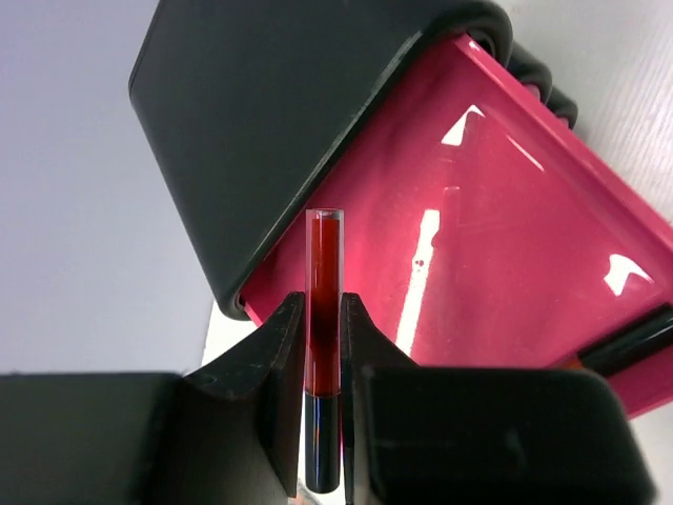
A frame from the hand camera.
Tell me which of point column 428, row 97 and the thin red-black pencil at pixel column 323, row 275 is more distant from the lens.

point column 428, row 97

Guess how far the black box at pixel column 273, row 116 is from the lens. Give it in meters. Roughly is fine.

approx. 0.18 m

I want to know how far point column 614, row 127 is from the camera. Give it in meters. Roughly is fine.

approx. 0.25 m

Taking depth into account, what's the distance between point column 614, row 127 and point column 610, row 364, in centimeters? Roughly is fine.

approx. 17 cm

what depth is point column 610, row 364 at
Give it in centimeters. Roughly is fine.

approx. 16 cm

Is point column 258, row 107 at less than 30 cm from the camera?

yes

